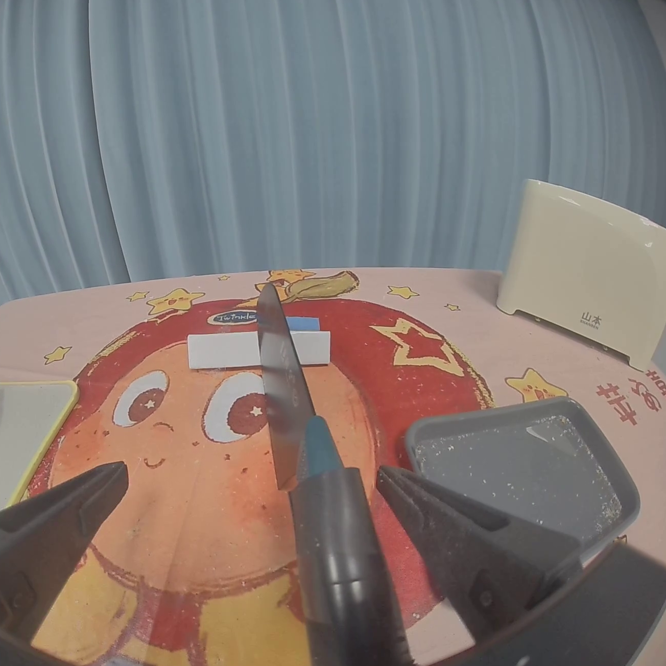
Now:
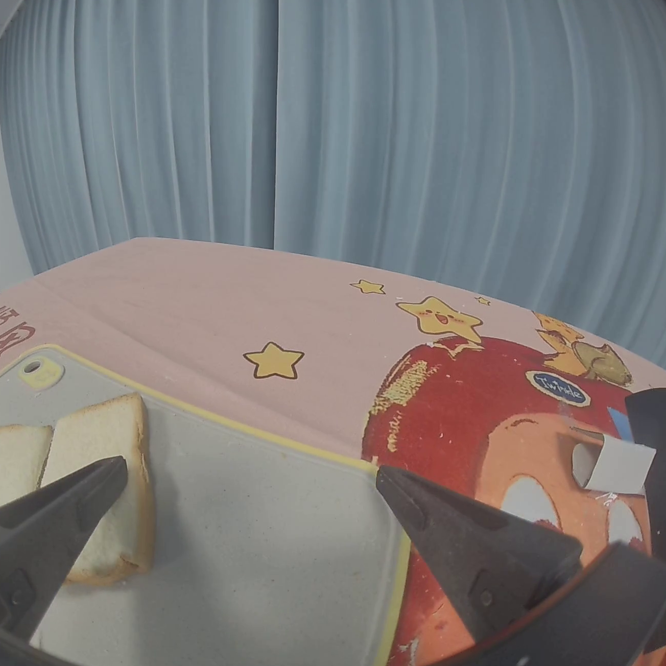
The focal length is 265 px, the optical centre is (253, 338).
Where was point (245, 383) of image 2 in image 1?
[40, 368]
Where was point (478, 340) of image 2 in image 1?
[188, 307]
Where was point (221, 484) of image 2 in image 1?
[18, 402]
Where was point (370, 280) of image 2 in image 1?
[142, 290]
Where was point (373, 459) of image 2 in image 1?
[77, 380]
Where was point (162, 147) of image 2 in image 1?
[21, 210]
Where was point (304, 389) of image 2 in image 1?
[65, 362]
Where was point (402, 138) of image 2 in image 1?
[206, 159]
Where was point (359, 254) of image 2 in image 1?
[199, 262]
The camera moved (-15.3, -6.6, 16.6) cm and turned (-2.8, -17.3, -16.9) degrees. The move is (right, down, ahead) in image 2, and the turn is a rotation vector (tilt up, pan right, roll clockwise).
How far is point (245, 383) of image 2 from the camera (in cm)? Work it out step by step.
Same point in image 1: (40, 368)
Lens distortion: too large to triangulate
Estimated depth: about 15.1 cm
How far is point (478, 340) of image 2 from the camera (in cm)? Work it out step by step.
Same point in image 1: (188, 307)
Lens distortion: too large to triangulate
Estimated depth: about 18.2 cm
